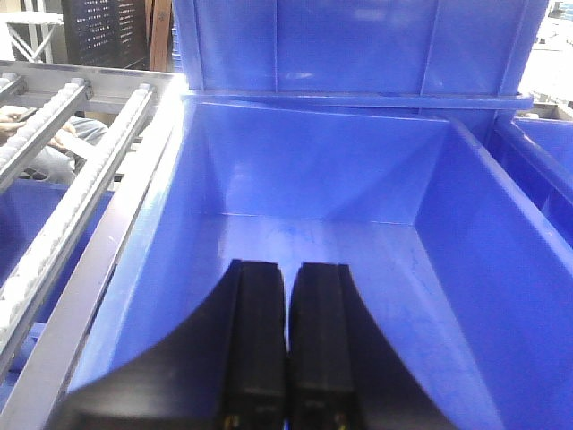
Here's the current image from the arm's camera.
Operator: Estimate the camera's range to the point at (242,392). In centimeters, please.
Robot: 7.2 cm
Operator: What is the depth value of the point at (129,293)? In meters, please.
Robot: 0.286 m
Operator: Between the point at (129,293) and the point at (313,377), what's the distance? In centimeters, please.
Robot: 23.6 cm
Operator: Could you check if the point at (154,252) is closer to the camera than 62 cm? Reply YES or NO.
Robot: YES
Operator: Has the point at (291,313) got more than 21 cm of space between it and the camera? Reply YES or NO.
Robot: NO
